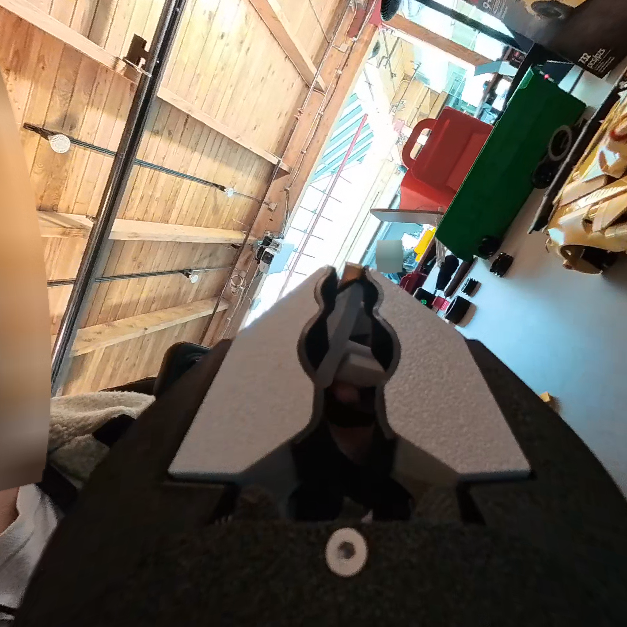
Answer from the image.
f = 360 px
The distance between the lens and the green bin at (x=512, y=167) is 0.528 m.
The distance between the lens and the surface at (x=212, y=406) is 0.080 m.
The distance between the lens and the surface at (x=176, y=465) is 0.069 m.
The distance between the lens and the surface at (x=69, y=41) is 2.266 m.
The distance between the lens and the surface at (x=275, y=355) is 0.092 m.
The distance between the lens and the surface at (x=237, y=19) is 3.574 m.
